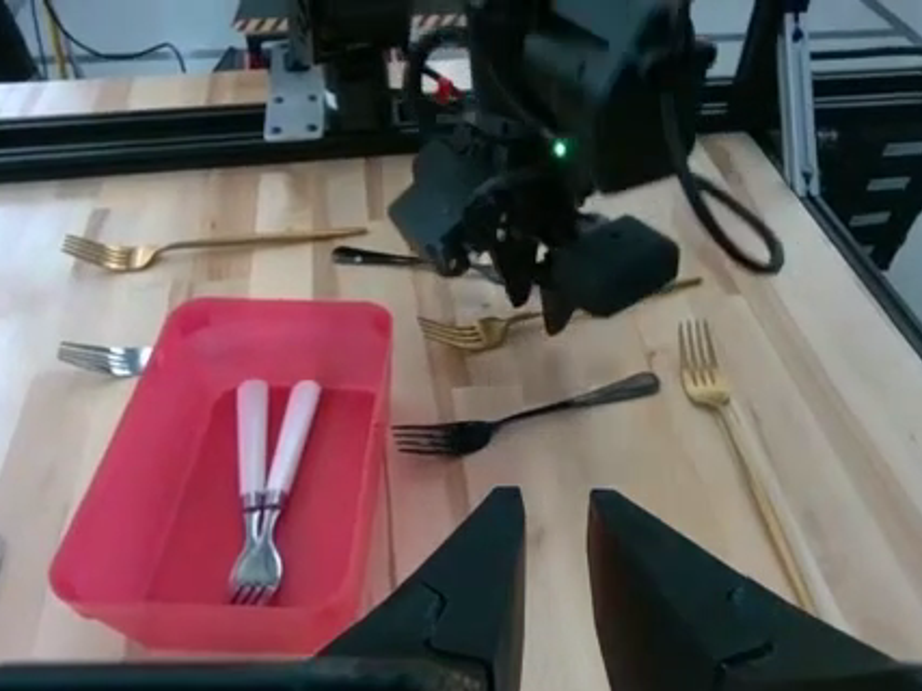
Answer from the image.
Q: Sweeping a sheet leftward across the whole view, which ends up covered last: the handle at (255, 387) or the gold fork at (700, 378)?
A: The handle
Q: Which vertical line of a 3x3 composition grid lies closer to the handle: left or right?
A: Left
